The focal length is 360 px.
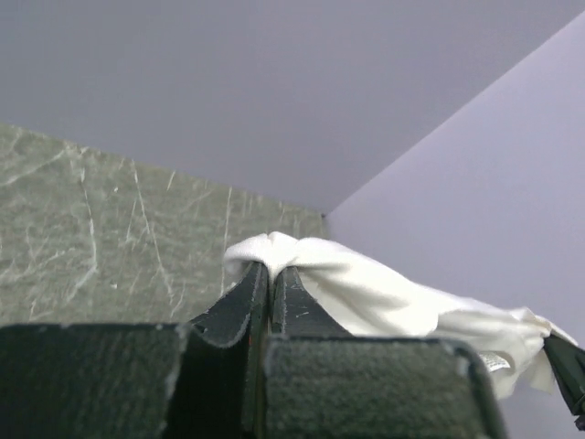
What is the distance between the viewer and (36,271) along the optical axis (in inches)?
20.13

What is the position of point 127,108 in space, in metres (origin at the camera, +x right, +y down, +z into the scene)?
(-0.296, -0.205, 0.643)

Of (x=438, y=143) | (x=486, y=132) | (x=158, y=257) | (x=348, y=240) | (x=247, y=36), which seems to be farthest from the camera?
(x=348, y=240)

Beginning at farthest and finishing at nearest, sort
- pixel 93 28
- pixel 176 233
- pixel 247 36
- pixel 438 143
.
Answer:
pixel 438 143
pixel 176 233
pixel 247 36
pixel 93 28

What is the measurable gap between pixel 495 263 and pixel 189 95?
0.700m

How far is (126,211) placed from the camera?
2.173 ft

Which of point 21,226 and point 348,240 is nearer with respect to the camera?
point 21,226

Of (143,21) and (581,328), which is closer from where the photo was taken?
(143,21)

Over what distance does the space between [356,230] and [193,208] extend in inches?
18.80

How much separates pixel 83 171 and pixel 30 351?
718 mm

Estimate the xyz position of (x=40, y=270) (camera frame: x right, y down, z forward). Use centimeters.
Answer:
(-36.5, 7.0, 51.6)

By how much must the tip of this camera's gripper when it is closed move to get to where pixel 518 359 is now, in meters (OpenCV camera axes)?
(0.241, 0.125, 0.216)

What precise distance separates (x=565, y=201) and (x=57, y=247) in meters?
0.897

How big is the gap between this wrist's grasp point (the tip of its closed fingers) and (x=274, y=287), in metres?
0.042

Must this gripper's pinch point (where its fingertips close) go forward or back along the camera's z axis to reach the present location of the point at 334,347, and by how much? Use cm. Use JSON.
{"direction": "back", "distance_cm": 11.6}

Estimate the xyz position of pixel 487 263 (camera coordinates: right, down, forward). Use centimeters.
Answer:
(41.9, 8.9, 75.7)

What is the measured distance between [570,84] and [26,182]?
101.2 centimetres

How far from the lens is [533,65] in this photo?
75.7cm

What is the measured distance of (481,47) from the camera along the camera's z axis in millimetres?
721

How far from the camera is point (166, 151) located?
29.57 inches

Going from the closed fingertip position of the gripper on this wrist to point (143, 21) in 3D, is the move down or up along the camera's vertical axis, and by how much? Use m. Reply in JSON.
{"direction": "up", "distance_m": 0.317}

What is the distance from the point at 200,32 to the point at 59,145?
33.2 centimetres

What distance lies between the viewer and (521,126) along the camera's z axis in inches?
29.70

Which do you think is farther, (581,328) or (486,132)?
(486,132)

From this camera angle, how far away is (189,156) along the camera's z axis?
780 mm

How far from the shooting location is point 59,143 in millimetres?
648

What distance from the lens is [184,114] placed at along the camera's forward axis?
2.246 feet
